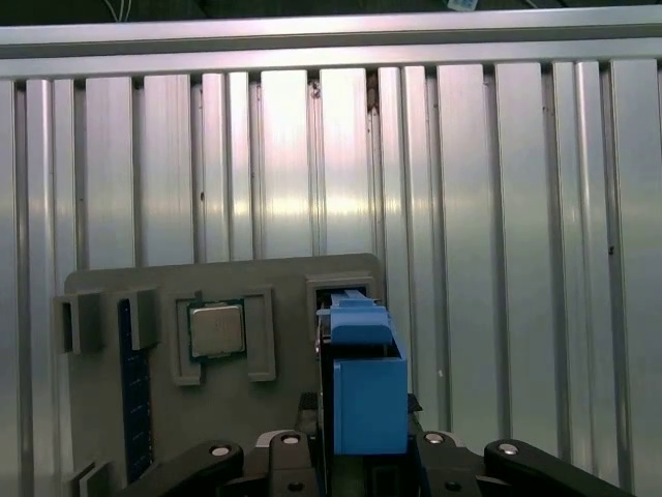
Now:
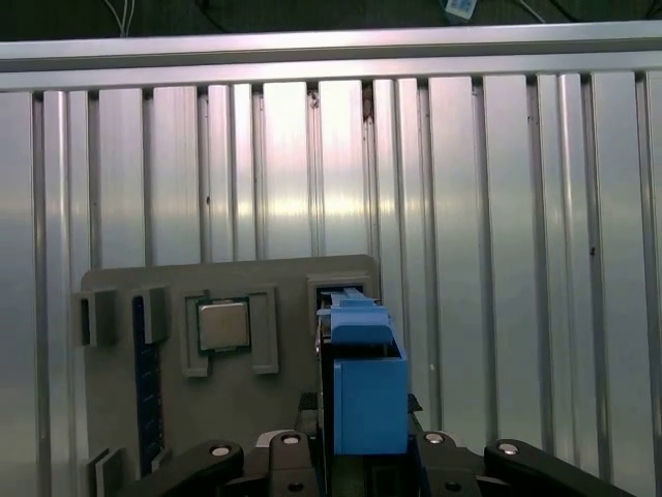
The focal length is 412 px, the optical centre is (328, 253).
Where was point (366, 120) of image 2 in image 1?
[370, 111]
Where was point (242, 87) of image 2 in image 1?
[238, 76]
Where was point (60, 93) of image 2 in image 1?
[44, 82]
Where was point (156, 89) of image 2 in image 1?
[147, 78]
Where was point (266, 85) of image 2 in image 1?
[264, 73]
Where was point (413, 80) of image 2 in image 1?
[420, 68]
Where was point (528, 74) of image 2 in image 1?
[542, 61]
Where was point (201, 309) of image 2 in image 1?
[192, 312]
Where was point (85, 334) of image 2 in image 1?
[67, 341]
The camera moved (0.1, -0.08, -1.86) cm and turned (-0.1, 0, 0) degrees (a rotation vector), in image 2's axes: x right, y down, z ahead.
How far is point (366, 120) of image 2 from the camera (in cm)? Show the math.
Match in image 1: (370, 111)
Lens distortion: small
With the camera's turn undone = (370, 111) rotated by (0.1, 0, 0) degrees = (370, 110)
Disparity in y = 110 − 120 = -10 px
Pixels from centre = 110 − 253 = -143 px
Depth = (focal length × move down − pixels from centre × move ahead) / disparity = (412 × (-0.08) − (-143) × (-1.86)) / (-10) = (-32.96 − 265.98) / (-10) = -298.94 / (-10) = 29.9 cm
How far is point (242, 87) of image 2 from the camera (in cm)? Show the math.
Match in image 1: (238, 76)
Lens distortion: small
With the camera's turn undone = (238, 76) rotated by (0.1, 0, 0) degrees = (238, 75)
Disparity in y = 75 − 87 = -12 px
Pixels from centre = 75 − 253 = -178 px
Depth = (focal length × move down − pixels from centre × move ahead) / disparity = (412 × (-0.08) − (-178) × (-1.86)) / (-12) = (-32.96 − 331.08) / (-12) = -364.04 / (-12) = 30.3 cm
